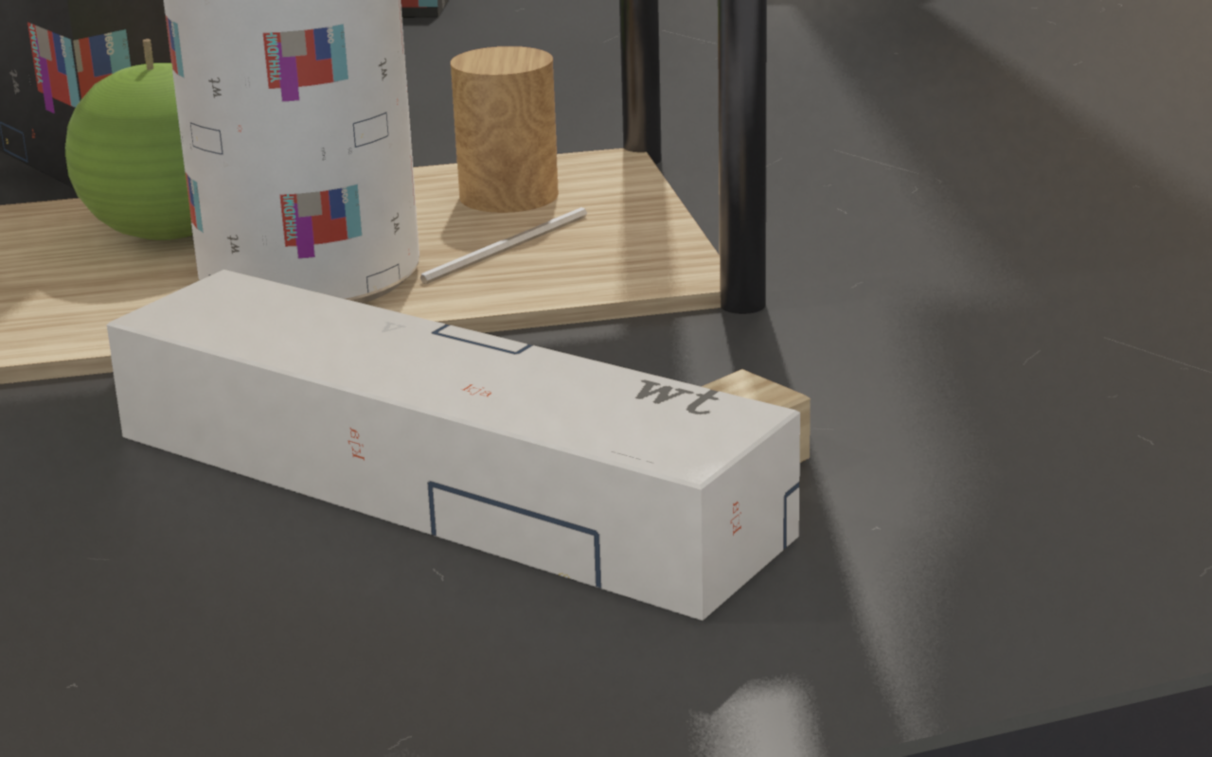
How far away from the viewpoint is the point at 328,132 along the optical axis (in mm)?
616

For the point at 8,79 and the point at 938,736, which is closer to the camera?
the point at 938,736

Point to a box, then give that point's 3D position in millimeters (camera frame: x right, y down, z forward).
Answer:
(467, 436), at (-35, 15, 496)

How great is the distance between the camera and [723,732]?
0.433 metres

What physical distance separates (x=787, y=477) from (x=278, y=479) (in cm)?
14.2

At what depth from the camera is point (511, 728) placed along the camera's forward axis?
43.7cm

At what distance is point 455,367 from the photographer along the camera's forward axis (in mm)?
524

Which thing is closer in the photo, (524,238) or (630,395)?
(630,395)

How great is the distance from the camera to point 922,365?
1.983 feet

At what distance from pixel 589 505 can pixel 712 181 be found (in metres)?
0.307

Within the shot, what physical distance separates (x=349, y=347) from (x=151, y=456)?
0.236 ft

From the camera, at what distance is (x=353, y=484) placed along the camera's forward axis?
1.726ft

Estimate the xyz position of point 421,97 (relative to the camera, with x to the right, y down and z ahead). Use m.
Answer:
(-0.081, -0.124, 0.879)

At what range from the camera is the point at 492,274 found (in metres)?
0.668

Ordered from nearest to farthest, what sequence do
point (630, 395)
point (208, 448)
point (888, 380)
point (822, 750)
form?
point (822, 750), point (630, 395), point (208, 448), point (888, 380)

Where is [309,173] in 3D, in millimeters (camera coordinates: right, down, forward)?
(-92, -64, 619)

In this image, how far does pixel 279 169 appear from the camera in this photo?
0.618 meters
